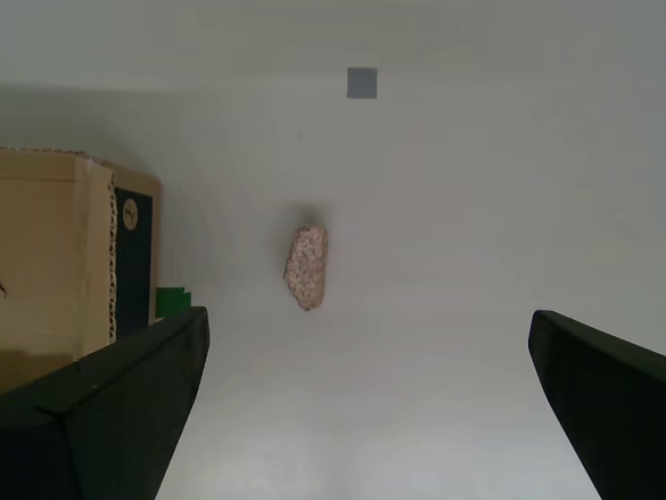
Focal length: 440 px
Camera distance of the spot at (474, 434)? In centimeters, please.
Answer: Around 37.2 cm.
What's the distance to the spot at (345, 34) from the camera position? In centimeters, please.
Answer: Around 36.6 cm.
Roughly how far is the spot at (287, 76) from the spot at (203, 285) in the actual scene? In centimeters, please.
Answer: Around 18.7 cm.
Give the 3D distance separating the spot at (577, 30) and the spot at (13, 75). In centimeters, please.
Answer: Around 47.2 cm.
